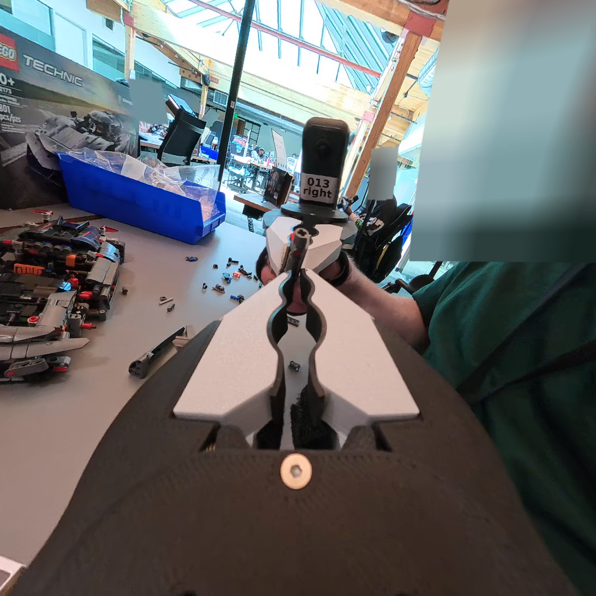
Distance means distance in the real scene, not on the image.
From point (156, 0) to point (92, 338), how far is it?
7.817m

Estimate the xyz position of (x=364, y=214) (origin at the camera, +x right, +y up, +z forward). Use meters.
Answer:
(0.530, 0.669, 2.001)

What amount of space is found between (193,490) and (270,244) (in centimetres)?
16.3

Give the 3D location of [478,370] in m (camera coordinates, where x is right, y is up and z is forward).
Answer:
(0.172, -0.069, 0.239)

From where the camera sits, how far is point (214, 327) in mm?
92

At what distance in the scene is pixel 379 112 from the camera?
349.9cm

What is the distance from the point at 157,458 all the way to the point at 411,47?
4.708 meters

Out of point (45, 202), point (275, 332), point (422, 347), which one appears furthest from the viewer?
point (45, 202)

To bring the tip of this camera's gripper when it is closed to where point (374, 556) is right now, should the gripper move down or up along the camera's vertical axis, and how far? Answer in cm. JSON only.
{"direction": "down", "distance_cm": 5.6}

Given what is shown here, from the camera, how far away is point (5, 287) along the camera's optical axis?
0.772 ft

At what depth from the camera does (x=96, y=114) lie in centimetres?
55.0

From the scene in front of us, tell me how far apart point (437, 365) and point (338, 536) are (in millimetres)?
287

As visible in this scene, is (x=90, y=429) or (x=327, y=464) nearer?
(x=327, y=464)

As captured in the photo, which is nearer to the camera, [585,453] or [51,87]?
[585,453]

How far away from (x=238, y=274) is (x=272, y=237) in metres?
0.337

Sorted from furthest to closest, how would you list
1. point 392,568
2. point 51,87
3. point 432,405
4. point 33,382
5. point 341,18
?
point 341,18, point 51,87, point 33,382, point 432,405, point 392,568

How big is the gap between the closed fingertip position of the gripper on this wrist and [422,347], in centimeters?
33.5

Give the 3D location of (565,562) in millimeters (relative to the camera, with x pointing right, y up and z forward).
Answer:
(169, -167, 158)

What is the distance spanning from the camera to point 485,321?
10.07 inches

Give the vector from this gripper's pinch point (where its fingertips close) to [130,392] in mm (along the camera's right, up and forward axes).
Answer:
(-156, -103, 81)

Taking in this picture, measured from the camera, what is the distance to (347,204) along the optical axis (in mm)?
2112

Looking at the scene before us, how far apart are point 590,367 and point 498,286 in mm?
101

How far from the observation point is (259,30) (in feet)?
16.042

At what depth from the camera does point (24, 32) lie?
4.282 m

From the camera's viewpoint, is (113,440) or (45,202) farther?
(45,202)

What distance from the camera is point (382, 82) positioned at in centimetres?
429.0

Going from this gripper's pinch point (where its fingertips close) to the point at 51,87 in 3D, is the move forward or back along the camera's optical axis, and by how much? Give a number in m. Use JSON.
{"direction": "forward", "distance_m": 0.293}
